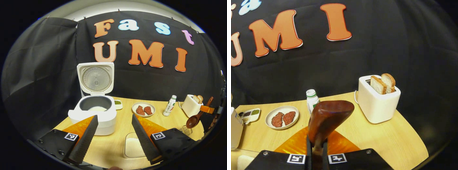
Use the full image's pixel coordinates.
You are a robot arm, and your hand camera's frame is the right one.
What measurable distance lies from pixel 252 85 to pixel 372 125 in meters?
0.86

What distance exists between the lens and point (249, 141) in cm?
26.6

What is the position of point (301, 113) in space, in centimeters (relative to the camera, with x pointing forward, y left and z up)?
(51.6, 22.8, -18.2)

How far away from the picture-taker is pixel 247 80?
0.54 m

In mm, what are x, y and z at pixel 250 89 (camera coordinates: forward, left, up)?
(577, 737, -51)

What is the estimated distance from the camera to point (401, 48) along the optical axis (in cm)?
67.2

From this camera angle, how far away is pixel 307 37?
538 mm

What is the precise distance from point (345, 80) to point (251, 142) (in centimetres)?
71.7

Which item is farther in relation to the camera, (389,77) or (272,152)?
(389,77)

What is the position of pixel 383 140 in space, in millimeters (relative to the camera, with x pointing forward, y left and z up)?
(315, -164, -230)

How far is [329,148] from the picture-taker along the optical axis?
8.4 cm

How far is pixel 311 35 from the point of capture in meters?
0.54

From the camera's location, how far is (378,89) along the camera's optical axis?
38.3cm

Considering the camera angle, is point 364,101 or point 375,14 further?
point 375,14

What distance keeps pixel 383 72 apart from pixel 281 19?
0.82 meters

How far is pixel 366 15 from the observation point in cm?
54.5

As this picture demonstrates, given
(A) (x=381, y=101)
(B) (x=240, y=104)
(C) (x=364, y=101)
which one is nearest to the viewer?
(A) (x=381, y=101)

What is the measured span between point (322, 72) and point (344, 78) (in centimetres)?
15.2

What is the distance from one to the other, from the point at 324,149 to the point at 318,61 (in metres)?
0.61

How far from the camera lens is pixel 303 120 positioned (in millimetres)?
464

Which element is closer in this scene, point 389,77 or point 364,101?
point 389,77

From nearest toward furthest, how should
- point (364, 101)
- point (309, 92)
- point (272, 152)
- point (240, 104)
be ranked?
point (272, 152), point (309, 92), point (364, 101), point (240, 104)

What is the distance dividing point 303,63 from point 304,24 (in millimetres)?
290
